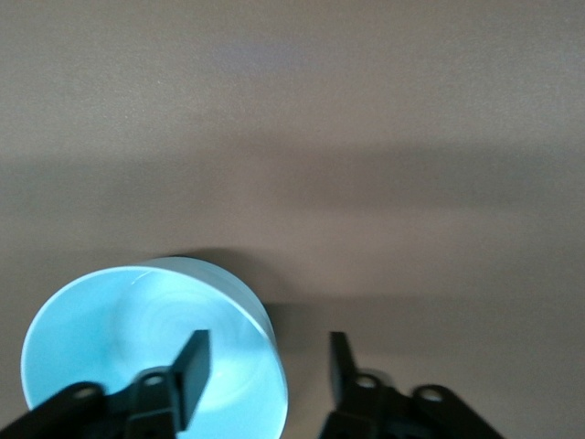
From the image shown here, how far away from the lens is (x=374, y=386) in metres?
0.111

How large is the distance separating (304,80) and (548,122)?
0.115 meters

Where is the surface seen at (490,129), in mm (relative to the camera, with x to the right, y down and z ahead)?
(92, -43, 165)

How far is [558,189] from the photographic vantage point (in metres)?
0.169

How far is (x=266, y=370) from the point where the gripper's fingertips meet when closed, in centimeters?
2.7

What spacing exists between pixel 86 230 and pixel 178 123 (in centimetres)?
7.6

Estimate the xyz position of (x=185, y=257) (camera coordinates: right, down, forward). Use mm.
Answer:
(-57, 19, 184)

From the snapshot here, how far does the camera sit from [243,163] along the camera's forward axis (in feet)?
0.568

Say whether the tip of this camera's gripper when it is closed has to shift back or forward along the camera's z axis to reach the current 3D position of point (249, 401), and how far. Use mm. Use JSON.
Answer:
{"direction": "forward", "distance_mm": 23}

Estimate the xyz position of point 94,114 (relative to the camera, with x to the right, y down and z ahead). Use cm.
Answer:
(-9.8, -5.2, 17.1)

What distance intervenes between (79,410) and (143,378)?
0.063 feet

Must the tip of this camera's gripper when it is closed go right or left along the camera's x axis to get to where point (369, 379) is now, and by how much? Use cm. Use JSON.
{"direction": "right", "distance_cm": 3.5}

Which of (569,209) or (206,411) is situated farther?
(206,411)

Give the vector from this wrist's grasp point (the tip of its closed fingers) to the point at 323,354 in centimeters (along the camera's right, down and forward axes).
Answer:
(2.6, 1.4, 3.2)

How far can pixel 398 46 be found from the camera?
15.8cm

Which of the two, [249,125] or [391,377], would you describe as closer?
[249,125]

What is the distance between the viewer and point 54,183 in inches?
7.09

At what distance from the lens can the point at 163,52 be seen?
163mm

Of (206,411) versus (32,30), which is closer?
(32,30)

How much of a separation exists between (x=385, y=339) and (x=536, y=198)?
10.4cm

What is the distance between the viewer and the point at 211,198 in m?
0.177

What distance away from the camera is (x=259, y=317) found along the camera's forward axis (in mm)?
151

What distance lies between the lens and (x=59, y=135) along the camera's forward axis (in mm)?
175

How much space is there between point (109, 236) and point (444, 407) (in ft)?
0.557

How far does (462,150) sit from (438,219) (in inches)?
1.38
